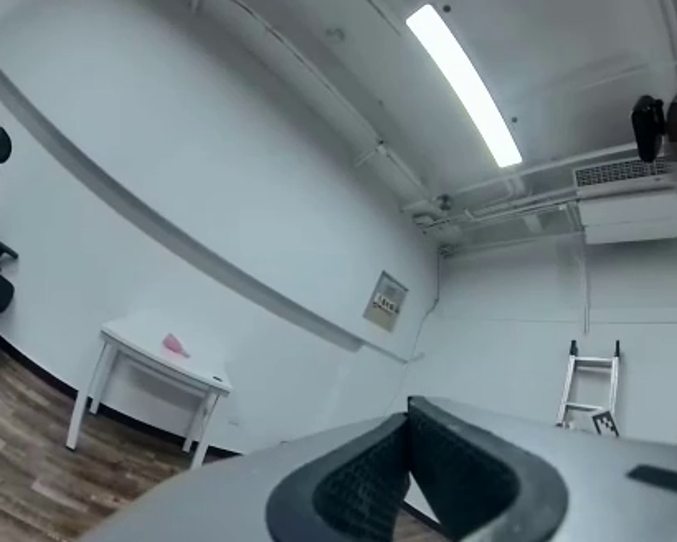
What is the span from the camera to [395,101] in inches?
81.31

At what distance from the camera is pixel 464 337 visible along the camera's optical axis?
7.875ft

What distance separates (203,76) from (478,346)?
11.869ft

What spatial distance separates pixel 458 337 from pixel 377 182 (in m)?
1.996

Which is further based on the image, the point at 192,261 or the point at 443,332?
the point at 443,332

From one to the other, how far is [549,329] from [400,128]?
2.474 metres

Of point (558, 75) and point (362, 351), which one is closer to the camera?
point (558, 75)

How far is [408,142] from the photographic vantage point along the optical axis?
7.808ft

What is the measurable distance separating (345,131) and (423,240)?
64.25 inches

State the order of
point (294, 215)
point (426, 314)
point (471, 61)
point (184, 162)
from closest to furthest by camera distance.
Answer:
point (471, 61) → point (184, 162) → point (294, 215) → point (426, 314)

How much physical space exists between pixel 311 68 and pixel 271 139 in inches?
27.53

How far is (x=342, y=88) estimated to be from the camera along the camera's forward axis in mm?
1987

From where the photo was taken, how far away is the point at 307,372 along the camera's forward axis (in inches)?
91.74

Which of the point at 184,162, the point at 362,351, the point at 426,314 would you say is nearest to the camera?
the point at 184,162

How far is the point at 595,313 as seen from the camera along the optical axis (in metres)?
1.433

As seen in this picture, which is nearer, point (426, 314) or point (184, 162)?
point (184, 162)

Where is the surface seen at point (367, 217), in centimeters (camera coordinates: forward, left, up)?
(264.8, -29.8, 58.0)

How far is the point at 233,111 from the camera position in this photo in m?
1.966

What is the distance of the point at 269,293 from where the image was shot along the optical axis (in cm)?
223.3

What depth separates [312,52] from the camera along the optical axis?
1.852 m

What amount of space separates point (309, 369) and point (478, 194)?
251.5 cm

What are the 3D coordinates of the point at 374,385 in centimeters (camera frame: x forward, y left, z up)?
(260.7, -35.3, -127.6)

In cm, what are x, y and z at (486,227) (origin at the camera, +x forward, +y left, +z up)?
(265.8, -177.5, 55.4)
